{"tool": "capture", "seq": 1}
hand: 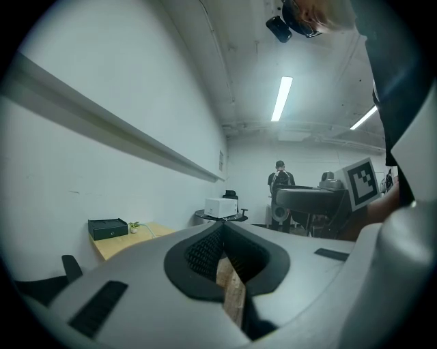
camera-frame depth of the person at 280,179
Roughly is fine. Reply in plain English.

The depth of the person at 280,179 is 159 cm.

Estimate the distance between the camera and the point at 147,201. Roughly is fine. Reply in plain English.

The camera sees the point at 147,201 at a depth of 84 cm.

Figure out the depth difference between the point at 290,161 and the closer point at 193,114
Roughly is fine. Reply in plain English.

Relative to the camera, the point at 290,161 is deeper than the point at 193,114 by 165 cm.

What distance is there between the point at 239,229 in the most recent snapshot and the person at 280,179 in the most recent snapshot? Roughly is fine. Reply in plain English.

The Euclidean distance from the point at 239,229 in the most recent snapshot to the person at 280,179 in the most recent snapshot measures 180 cm.

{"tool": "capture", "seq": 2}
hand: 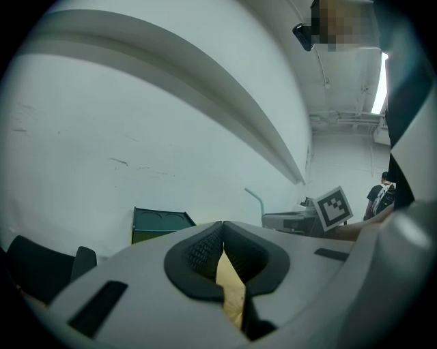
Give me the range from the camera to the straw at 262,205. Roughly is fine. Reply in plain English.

The depth of the straw at 262,205 is 100 cm.

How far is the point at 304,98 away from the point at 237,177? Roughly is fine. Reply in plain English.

The vector from the point at 304,98 to the point at 237,177 has a length of 231 cm.

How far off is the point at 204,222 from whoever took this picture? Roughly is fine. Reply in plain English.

The point at 204,222 appears at a camera distance of 59 cm.

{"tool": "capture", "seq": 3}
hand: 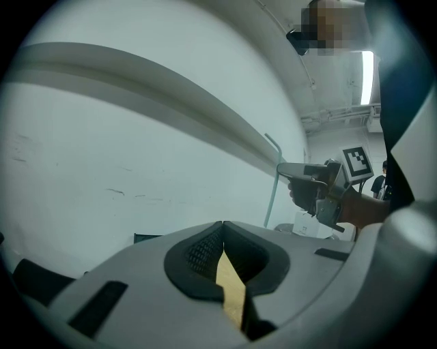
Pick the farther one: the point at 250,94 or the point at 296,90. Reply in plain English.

Of the point at 250,94 and the point at 296,90, the more distant from the viewpoint is the point at 296,90.

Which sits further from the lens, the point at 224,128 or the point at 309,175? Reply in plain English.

Of the point at 309,175 and the point at 224,128, the one with the larger depth is the point at 224,128.

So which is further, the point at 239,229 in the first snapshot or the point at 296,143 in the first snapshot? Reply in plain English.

Comparing how far the point at 239,229 in the first snapshot and the point at 296,143 in the first snapshot are from the camera, the farther is the point at 296,143 in the first snapshot.

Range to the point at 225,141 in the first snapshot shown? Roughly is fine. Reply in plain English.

In camera coordinates, the point at 225,141 in the first snapshot shown has a depth of 334 cm.

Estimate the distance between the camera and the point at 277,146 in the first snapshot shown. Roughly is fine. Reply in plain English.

Measured from the camera, the point at 277,146 in the first snapshot shown is 318 cm away.

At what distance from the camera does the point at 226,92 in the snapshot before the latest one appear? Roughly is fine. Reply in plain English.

The point at 226,92 in the snapshot before the latest one lies at roughly 47 cm from the camera.

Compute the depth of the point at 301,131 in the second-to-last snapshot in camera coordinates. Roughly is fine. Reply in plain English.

From the lens, the point at 301,131 in the second-to-last snapshot is about 122 cm away.

